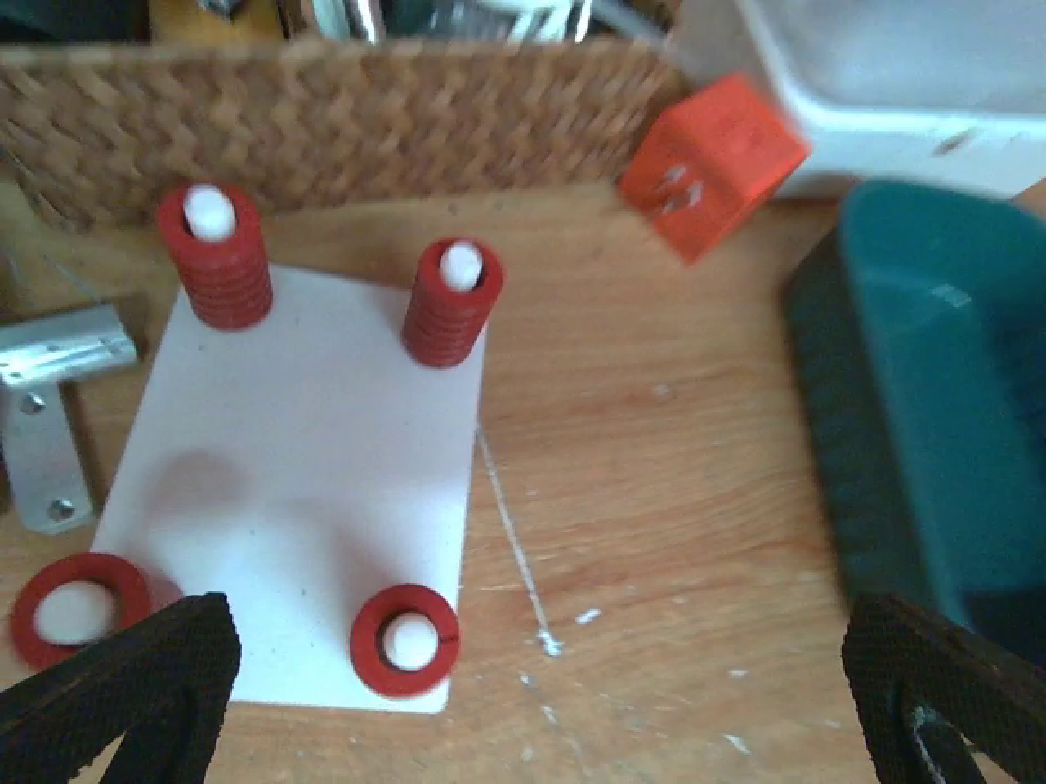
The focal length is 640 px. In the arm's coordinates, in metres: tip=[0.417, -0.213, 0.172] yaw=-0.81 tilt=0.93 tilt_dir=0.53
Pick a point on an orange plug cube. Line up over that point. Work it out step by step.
Orange plug cube: at (716, 151)
Spot straight below the gripper: (434, 667)
Error right in the image ≈ 0.112 m
Error up in the image ≈ 0.219 m
Image right, in the arm's axes = (cos(yaw), sin(yaw)) = (cos(-0.81), sin(-0.81)) = (0.689, -0.724)
Image up, in the arm's axes = (-sin(yaw), cos(yaw)) = (0.724, 0.689)
Move = error right · image right + error up · image up = 0.112 · (0.689, -0.724) + 0.219 · (0.724, 0.689) = (0.236, 0.070) m
New position = tip + move = (0.417, -0.213) + (0.236, 0.070) = (0.653, -0.143) m
Length of the move = √(0.236² + 0.070²) = 0.246 m
Lined up to begin with (within 0.02 m)? 0.246 ≥ 0.02, so no
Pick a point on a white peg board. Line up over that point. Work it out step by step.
White peg board: at (296, 466)
Spot straight below the gripper: (434, 667)
Error right in the image ≈ -0.050 m
Error up in the image ≈ 0.069 m
Image right, in the arm's axes = (cos(yaw), sin(yaw)) = (cos(-0.81), sin(-0.81)) = (0.689, -0.724)
Image up, in the arm's axes = (-sin(yaw), cos(yaw)) = (0.724, 0.689)
Move = error right · image right + error up · image up = -0.050 · (0.689, -0.724) + 0.069 · (0.724, 0.689) = (0.016, 0.084) m
New position = tip + move = (0.417, -0.213) + (0.016, 0.084) = (0.433, -0.129) m
Length of the move = √(0.016² + 0.084²) = 0.086 m
Lined up to begin with (within 0.02 m)? 0.086 ≥ 0.02, so no
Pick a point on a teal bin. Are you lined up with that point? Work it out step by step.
Teal bin: at (917, 306)
Spot straight below the gripper: (434, 667)
Error right in the image ≈ 0.275 m
Error up in the image ≈ 0.201 m
Image right, in the arm's axes = (cos(yaw), sin(yaw)) = (cos(-0.81), sin(-0.81)) = (0.689, -0.724)
Image up, in the arm's axes = (-sin(yaw), cos(yaw)) = (0.724, 0.689)
Move = error right · image right + error up · image up = 0.275 · (0.689, -0.724) + 0.201 · (0.724, 0.689) = (0.335, -0.061) m
New position = tip + move = (0.417, -0.213) + (0.335, -0.061) = (0.752, -0.274) m
Length of the move = √(0.335² + (-0.061)²) = 0.341 m
Lined up (within 0.02 m)? 0.341 ≥ 0.02, so no
